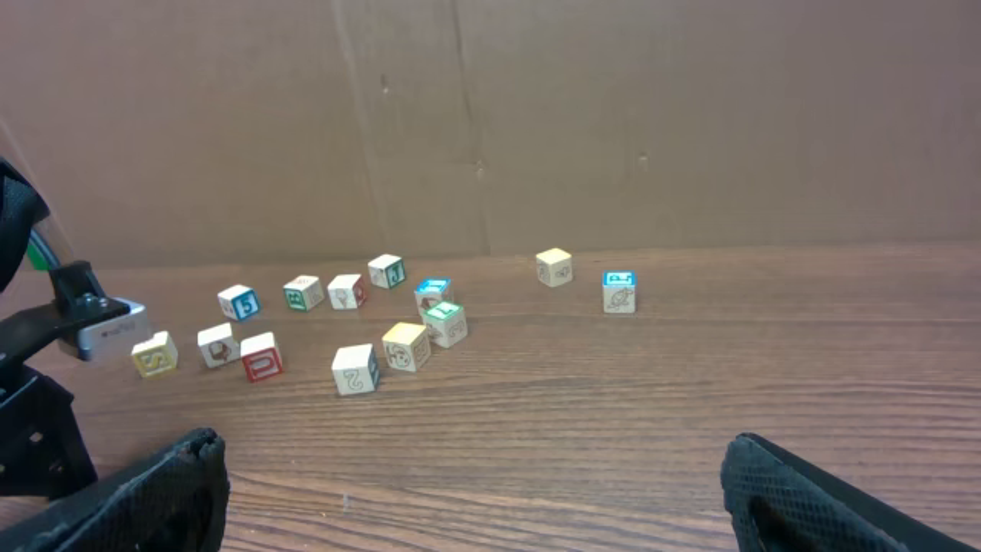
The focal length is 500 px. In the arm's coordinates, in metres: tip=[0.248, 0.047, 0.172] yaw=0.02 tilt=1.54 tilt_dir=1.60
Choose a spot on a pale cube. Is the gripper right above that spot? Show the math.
Pale cube: pixel (406, 338)
Where the gripper would land: below the image
Gap right in the image ~ -0.094 m
Gap up in the image ~ 0.298 m
Image right, in the arm's axes = (cos(yaw), sin(yaw)) = (cos(0.02), sin(0.02)) = (1.000, 0.020)
Image up, in the arm's axes = (-sin(yaw), cos(yaw)) = (-0.020, 1.000)
Move = gap right * image right + gap up * image up = -0.094 * (1.000, 0.020) + 0.298 * (-0.020, 1.000) = (-0.100, 0.296) m
Target = tip + move = (0.248, 0.047) + (-0.100, 0.296) = (0.148, 0.343) m
Length of the move = sqrt((-0.100)**2 + 0.296**2) = 0.312 m
Lined up (within 0.02 m)? 0.312 >= 0.02, so no
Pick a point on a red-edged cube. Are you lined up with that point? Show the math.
Red-edged cube: pixel (261, 351)
Where the gripper would land: below the image
Gap right in the image ~ -0.232 m
Gap up in the image ~ 0.304 m
Image right, in the arm's axes = (cos(yaw), sin(yaw)) = (cos(0.02), sin(0.02)) = (1.000, 0.020)
Image up, in the arm's axes = (-sin(yaw), cos(yaw)) = (-0.020, 1.000)
Move = gap right * image right + gap up * image up = -0.232 * (1.000, 0.020) + 0.304 * (-0.020, 1.000) = (-0.238, 0.299) m
Target = tip + move = (0.248, 0.047) + (-0.238, 0.299) = (0.010, 0.346) m
Length of the move = sqrt((-0.238)**2 + 0.299**2) = 0.382 m
Lined up (within 0.02 m)? 0.382 >= 0.02, so no
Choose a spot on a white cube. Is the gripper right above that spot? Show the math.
White cube: pixel (356, 362)
Where the gripper would land: below the image
Gap right in the image ~ -0.133 m
Gap up in the image ~ 0.268 m
Image right, in the arm's axes = (cos(yaw), sin(yaw)) = (cos(0.02), sin(0.02)) = (1.000, 0.020)
Image up, in the arm's axes = (-sin(yaw), cos(yaw)) = (-0.020, 1.000)
Move = gap right * image right + gap up * image up = -0.133 * (1.000, 0.020) + 0.268 * (-0.020, 1.000) = (-0.138, 0.265) m
Target = tip + move = (0.248, 0.047) + (-0.138, 0.265) = (0.110, 0.312) m
Length of the move = sqrt((-0.138)**2 + 0.265**2) = 0.299 m
Lined up (within 0.02 m)? 0.299 >= 0.02, so no
